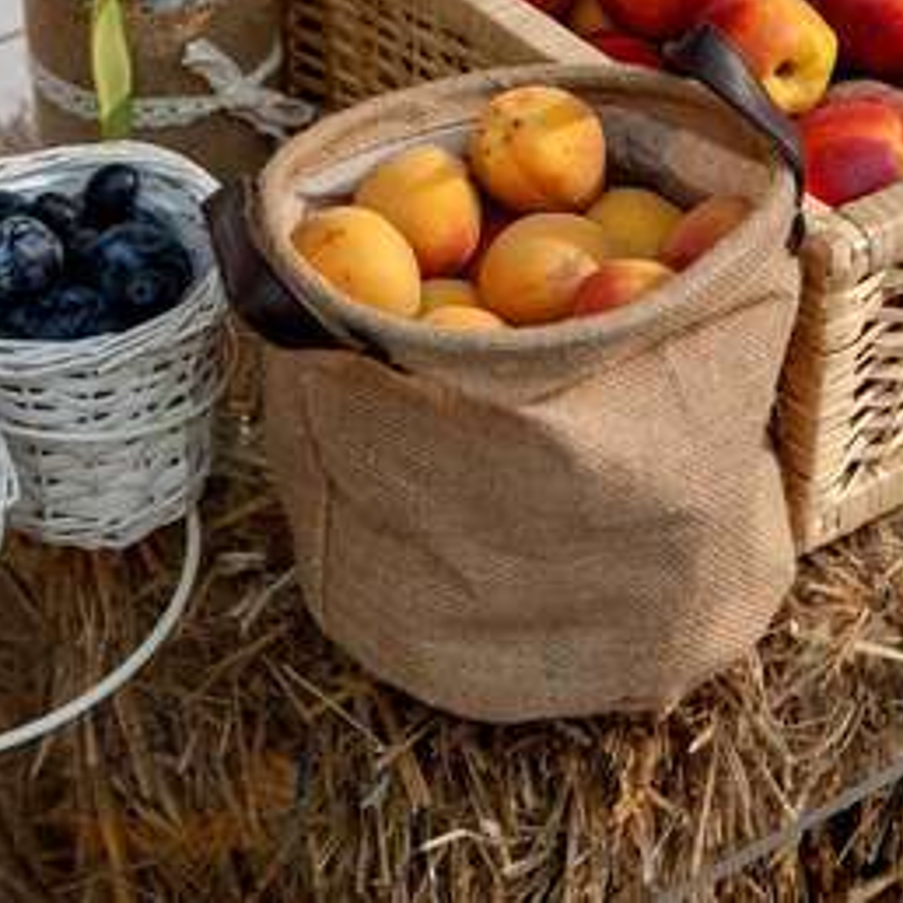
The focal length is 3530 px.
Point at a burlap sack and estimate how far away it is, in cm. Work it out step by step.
Pixel: (544, 432)
Endpoints: (509, 719), (579, 68)
Apparent size = √((579 − 509)² + (719 − 68)²) = 655 px
Physical size ≈ 25.2 cm
Depth = focal length × physical size ÷ apparent size = 3530 × 25.2 ÷ 655 = 135.8 cm
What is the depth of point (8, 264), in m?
1.416
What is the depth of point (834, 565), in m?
1.500
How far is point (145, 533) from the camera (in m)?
1.482
